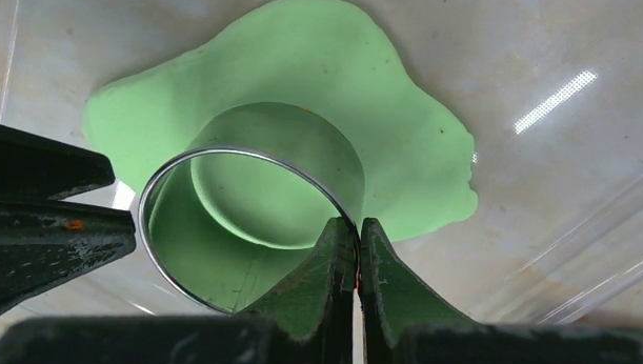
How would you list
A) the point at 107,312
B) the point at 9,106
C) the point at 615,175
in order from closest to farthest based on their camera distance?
the point at 615,175, the point at 9,106, the point at 107,312

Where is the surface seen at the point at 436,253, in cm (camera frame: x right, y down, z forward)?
(4.8, 2.9, 18.5)

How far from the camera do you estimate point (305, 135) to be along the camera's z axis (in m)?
0.15

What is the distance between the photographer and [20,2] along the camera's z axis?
6.64 inches

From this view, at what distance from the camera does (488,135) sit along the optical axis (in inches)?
5.92

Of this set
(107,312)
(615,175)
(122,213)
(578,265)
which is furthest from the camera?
(107,312)

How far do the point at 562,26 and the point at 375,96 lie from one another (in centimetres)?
6.2

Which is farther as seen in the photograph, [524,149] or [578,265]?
[578,265]

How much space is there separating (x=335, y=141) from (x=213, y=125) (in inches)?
1.68

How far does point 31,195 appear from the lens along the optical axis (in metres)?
0.13

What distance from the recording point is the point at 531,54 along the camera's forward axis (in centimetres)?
13.2

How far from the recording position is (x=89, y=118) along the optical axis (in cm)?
18.7

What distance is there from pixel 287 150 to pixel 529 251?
0.11 metres

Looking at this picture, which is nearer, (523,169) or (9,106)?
(523,169)

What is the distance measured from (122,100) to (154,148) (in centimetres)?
2.2

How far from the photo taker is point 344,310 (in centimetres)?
8.9

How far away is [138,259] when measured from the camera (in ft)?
0.77

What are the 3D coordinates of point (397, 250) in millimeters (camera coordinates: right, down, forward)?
(32, 29, 190)

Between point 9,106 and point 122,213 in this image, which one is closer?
point 122,213

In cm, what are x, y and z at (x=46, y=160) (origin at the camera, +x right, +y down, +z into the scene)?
(-7.0, -0.6, 12.4)

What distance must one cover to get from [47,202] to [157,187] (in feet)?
0.12

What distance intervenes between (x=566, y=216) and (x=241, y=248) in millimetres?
123

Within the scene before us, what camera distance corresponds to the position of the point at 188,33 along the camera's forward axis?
0.16 metres
